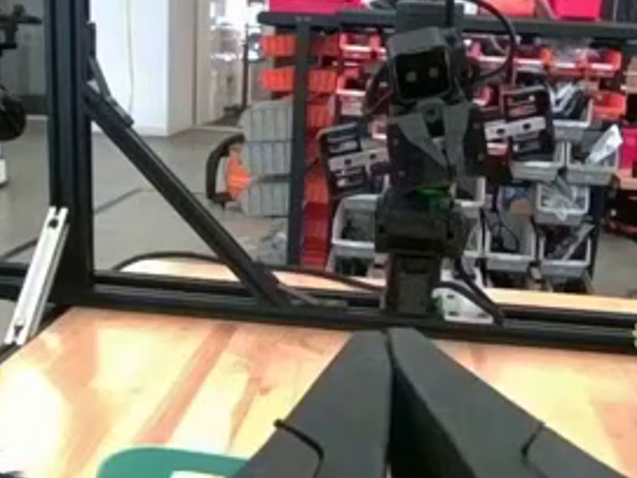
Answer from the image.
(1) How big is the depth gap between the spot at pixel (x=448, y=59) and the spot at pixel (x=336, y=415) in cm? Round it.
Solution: 52 centimetres
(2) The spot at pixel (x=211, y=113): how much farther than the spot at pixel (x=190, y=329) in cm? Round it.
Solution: 459 centimetres
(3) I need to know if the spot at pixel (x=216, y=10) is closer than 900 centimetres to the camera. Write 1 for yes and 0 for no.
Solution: 1
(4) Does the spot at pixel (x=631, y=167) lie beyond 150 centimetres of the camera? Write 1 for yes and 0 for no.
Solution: 1
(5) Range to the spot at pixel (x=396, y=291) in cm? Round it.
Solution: 78 centimetres
